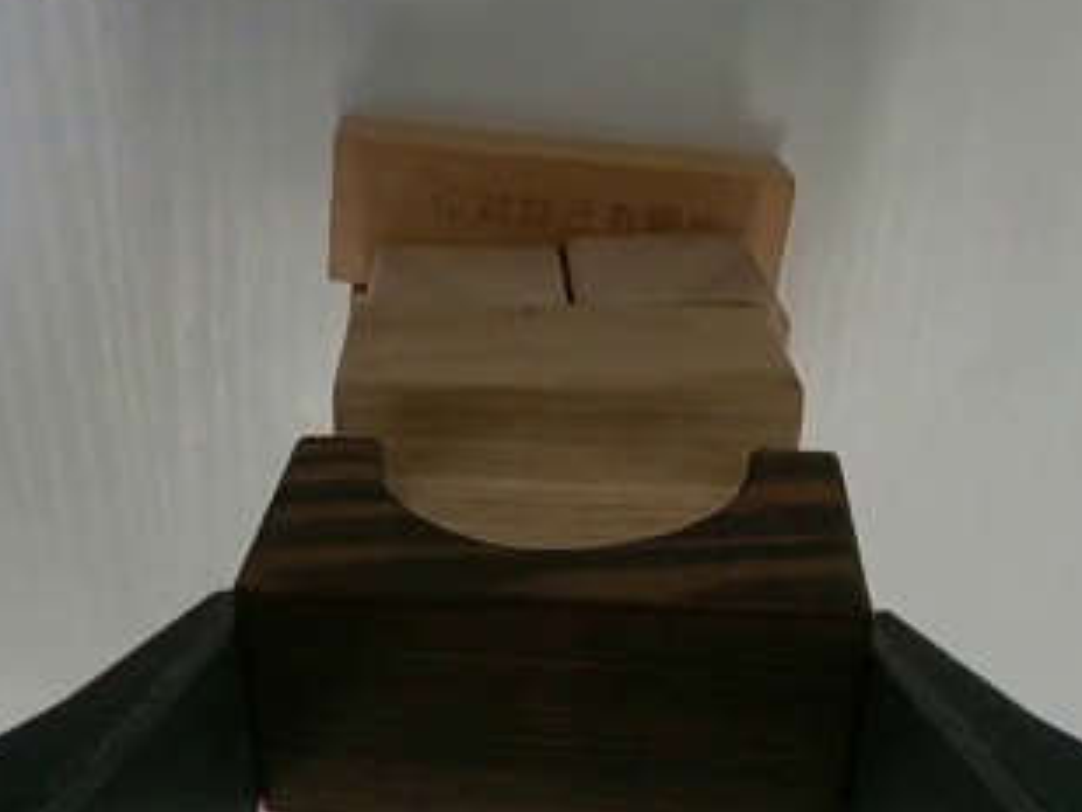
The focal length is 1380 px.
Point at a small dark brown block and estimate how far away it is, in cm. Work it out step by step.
Pixel: (663, 684)
Edges: (238, 627), (865, 646)
Span in the image = sqrt((865 - 238)^2 + (646 - 627)^2) = 627 px
True span: about 5.9 cm
Depth = focal length * true span / span in the image = 1380 * 5.9 / 627 = 13.0 cm
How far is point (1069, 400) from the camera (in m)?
0.260
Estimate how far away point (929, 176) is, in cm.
23.9
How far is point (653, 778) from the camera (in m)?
0.134
